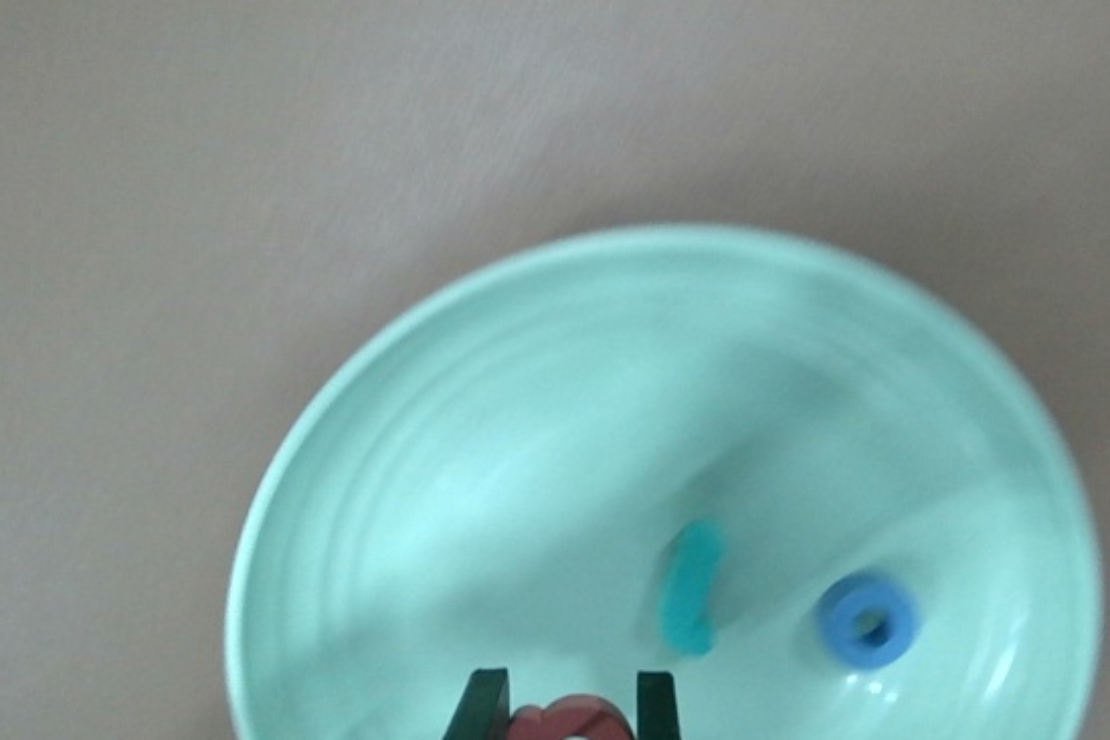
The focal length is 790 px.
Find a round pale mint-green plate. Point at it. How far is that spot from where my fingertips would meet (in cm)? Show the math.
Where the fingertips would meet: pixel (569, 715), depth: about 16.4 cm
Round pale mint-green plate: pixel (476, 502), depth: about 18.6 cm
Forward = object depth - fingertip depth = 18.6 - 16.4 = 2.2 cm
Right of the fingertips: about -2.4 cm
Down from the fingertips: about -4.3 cm
Total distance = sqrt(forward^2 + right^2 + down^2) = sqrt(2.2^2 + (-2.4)^2 + (-4.3)^2) = 5.4 cm
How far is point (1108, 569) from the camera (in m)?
0.20
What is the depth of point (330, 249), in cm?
17.6
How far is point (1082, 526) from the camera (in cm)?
17.1
